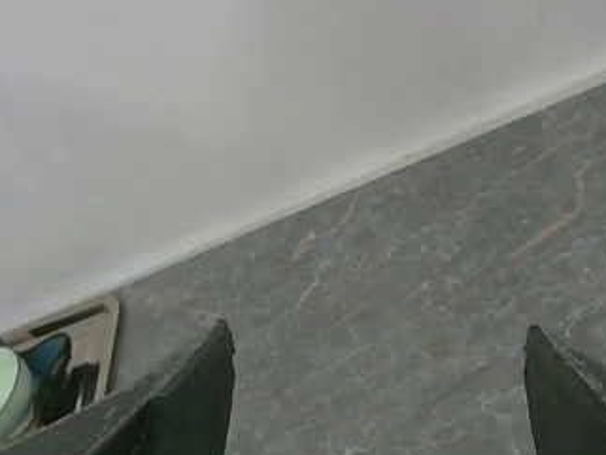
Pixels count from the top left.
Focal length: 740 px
### Find the distance between point (574,359) and the camera. Give it in cm.
approximately 11.7 centimeters

### distance from camera to point (89,204) in cm?
approximately 84.7 centimeters

### Quick one: depth of point (36,116) in cm?
approximately 75.9 centimeters

### Can you tell how far point (327,38) is from the camera in cm?
approximately 70.8 centimeters

